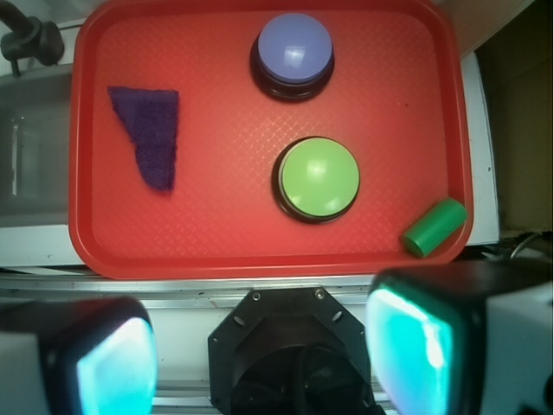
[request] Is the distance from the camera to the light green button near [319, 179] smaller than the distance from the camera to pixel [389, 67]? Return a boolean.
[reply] true
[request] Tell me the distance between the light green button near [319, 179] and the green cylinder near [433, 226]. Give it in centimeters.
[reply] 12.7cm
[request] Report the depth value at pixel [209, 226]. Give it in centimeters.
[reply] 28.9cm
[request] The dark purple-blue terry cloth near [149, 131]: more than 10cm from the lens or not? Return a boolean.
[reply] true
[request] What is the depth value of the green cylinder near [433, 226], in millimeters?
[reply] 278mm
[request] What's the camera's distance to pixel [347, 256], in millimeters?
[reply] 290mm
